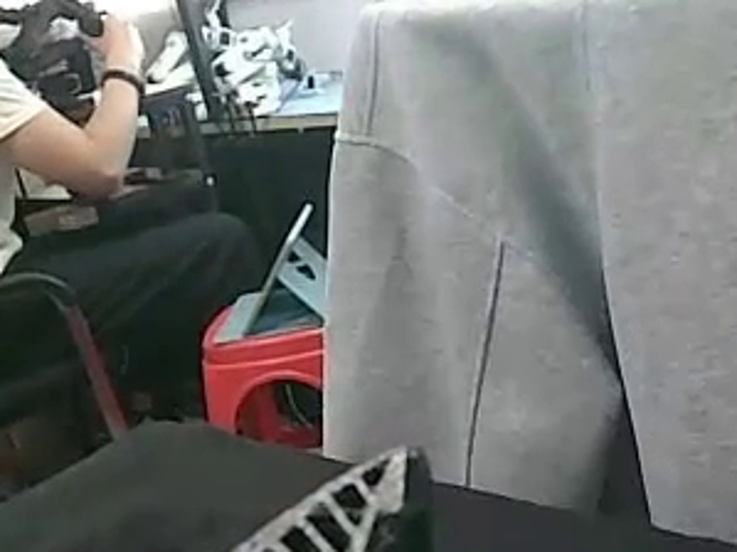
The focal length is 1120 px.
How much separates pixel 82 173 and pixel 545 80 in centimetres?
144.5

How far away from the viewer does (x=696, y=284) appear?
23.26 inches

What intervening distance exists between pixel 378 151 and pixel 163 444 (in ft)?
0.725

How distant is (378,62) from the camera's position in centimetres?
70.8

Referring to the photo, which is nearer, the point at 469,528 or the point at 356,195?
the point at 469,528

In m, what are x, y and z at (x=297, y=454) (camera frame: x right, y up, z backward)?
(-0.039, -0.099, -0.628)

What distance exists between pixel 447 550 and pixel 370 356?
244mm

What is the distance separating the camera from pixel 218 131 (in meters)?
2.538

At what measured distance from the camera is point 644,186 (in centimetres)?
60.3

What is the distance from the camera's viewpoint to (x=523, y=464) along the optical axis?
0.701 metres

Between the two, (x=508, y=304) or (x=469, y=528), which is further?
(x=508, y=304)

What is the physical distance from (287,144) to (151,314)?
1.801 ft

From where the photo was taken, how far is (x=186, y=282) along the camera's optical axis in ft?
6.997

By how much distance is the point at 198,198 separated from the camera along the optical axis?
2334 millimetres

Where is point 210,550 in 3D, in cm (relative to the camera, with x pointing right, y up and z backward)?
(-7.5, -13.2, -55.2)

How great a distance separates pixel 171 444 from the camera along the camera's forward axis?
680 millimetres

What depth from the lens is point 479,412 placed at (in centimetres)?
71.1

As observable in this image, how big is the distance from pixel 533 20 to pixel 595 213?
0.392 feet

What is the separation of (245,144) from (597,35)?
6.465ft

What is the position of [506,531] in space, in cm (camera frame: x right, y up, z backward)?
(6.2, -11.5, -49.7)
